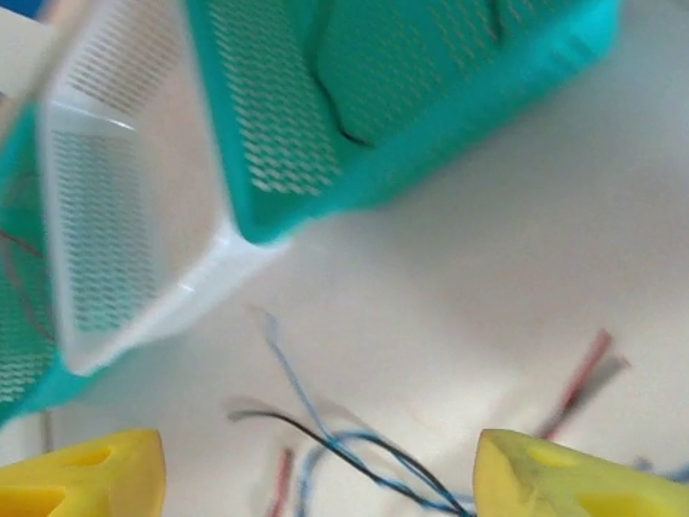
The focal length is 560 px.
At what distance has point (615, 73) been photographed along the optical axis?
31.7cm

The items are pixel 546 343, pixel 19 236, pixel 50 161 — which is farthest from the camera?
pixel 19 236

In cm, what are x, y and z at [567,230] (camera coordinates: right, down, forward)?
(12.6, -1.6, 32.4)

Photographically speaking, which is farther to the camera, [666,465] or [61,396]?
[61,396]

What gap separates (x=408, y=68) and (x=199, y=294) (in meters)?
0.232

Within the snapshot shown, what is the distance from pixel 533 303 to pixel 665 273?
6.9 cm

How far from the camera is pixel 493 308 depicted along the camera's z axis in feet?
1.137

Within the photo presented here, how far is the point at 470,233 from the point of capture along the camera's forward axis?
14.29 inches

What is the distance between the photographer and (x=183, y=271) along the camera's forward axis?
384 mm

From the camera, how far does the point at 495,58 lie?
249 millimetres

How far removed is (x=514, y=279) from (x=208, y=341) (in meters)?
0.310

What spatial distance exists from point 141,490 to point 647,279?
283mm

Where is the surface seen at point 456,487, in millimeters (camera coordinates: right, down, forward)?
(69, 142, 349)

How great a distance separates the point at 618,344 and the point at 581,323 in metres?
0.021

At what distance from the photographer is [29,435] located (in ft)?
2.540

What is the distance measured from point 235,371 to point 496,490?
17.17 inches

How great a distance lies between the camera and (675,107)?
0.295 m

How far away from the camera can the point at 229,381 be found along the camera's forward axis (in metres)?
0.504

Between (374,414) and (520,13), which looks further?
(374,414)

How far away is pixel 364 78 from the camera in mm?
436

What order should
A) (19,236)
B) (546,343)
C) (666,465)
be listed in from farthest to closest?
(19,236) > (546,343) > (666,465)

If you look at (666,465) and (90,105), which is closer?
(666,465)

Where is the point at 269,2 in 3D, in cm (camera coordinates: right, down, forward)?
(-6.6, -22.4, 48.2)
